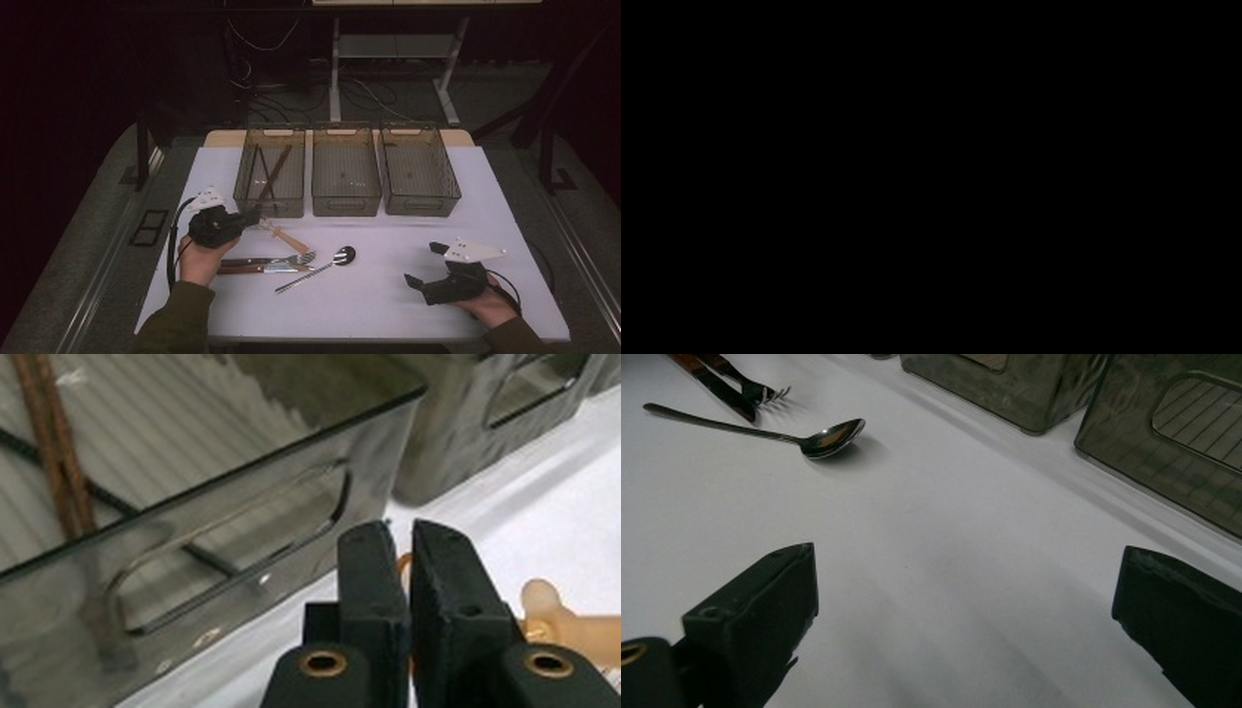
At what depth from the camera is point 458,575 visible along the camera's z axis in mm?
87

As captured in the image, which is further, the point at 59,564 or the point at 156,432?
the point at 156,432

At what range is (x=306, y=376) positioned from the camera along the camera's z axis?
9.51 inches

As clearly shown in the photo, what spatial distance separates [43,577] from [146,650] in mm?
54

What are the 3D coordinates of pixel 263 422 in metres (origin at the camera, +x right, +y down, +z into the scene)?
(-0.022, -0.052, 0.279)

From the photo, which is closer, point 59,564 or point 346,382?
point 59,564

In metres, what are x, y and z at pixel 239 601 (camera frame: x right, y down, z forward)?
(-0.023, 0.023, 0.193)

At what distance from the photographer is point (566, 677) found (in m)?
0.067

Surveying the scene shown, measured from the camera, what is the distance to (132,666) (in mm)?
175

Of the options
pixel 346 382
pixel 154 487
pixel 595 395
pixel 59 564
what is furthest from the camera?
pixel 595 395

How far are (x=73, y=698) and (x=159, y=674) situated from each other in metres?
0.030

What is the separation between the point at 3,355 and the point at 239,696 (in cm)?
22.0

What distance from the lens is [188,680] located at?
193 mm

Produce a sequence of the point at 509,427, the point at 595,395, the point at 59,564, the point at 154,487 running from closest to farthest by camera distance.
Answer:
1. the point at 59,564
2. the point at 154,487
3. the point at 509,427
4. the point at 595,395

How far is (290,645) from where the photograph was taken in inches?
8.16

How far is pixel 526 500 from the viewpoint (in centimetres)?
27.6

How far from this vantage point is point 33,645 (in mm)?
139

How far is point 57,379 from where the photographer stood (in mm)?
292

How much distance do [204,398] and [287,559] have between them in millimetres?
133

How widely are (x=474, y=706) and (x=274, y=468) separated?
0.308 feet

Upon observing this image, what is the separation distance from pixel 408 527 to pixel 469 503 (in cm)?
3.7

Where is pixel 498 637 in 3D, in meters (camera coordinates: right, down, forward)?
(0.025, 0.014, 0.076)
